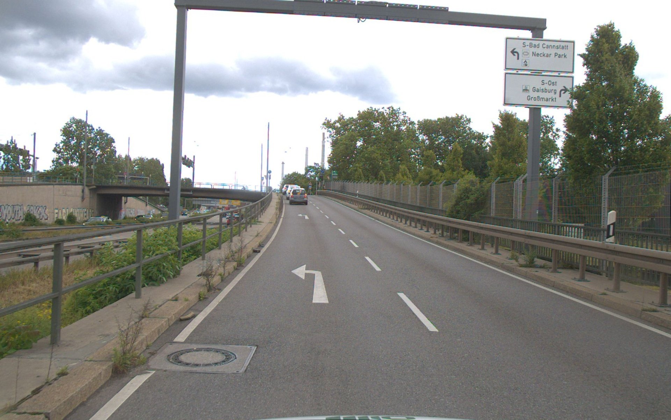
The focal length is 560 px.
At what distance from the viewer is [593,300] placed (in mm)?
9667

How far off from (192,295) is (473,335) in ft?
13.8

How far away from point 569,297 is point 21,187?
247 feet

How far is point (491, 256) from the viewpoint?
16031 millimetres

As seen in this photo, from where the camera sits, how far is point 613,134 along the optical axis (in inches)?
489

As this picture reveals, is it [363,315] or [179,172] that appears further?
[179,172]

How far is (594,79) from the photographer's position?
13.5 metres

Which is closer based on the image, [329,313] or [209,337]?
[209,337]

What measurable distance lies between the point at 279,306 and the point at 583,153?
339 inches

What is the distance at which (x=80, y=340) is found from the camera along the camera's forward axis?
569 centimetres

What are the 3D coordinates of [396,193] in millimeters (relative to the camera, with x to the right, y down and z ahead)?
(3917, -879, 39662)

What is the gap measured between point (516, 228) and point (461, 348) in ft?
39.0

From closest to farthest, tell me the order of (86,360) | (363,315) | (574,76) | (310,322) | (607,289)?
1. (86,360)
2. (310,322)
3. (363,315)
4. (607,289)
5. (574,76)

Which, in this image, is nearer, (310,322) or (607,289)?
(310,322)

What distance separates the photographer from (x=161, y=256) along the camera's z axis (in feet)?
30.7

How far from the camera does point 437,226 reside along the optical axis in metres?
24.7

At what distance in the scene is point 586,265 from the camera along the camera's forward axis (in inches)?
449

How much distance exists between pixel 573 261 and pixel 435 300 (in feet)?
18.6

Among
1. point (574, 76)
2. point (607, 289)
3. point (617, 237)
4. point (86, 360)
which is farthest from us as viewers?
point (574, 76)

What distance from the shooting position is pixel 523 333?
23.2 ft

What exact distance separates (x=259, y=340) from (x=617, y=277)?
27.3 feet

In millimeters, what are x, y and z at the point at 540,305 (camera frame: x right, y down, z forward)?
(3202, 1507, 9058)

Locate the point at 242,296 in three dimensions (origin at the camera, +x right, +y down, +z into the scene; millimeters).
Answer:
(-1608, 1410, 9248)
